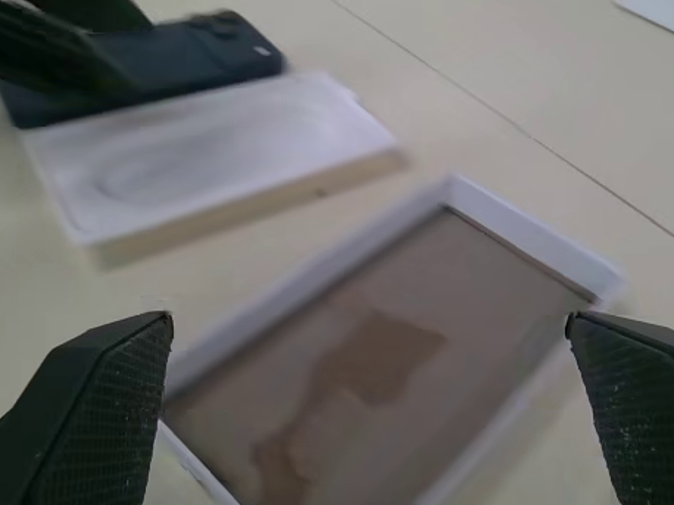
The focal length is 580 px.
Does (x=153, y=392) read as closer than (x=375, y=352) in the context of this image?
Yes

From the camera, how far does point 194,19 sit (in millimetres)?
364

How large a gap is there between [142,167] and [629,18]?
42.3 cm

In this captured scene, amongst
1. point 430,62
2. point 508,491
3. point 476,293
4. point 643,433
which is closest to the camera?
point 643,433

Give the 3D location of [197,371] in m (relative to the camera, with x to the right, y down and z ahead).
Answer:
(-0.050, 0.043, 0.207)

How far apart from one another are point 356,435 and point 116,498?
13.0 centimetres

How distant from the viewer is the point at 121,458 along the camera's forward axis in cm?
7.5

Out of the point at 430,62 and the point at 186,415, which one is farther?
the point at 430,62

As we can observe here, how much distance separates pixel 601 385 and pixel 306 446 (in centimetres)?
11.8

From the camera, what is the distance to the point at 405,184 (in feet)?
0.986

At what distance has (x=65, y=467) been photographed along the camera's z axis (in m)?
0.060

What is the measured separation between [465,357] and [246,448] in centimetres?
9.0

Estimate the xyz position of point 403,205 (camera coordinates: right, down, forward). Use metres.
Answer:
(0.032, -0.022, 0.279)

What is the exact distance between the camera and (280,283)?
9.43 inches

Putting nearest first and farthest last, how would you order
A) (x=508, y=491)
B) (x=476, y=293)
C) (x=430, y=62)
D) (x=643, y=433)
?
(x=643, y=433), (x=508, y=491), (x=476, y=293), (x=430, y=62)

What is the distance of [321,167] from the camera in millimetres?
302

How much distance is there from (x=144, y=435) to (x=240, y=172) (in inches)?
8.60

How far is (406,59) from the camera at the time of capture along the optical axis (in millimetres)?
401

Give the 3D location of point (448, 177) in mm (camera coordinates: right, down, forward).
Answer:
(55, -37, 294)

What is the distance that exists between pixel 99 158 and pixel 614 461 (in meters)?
0.267

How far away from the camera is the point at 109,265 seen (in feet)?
0.792

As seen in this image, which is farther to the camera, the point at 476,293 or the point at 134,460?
the point at 476,293

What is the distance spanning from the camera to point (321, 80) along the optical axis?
36.9 centimetres
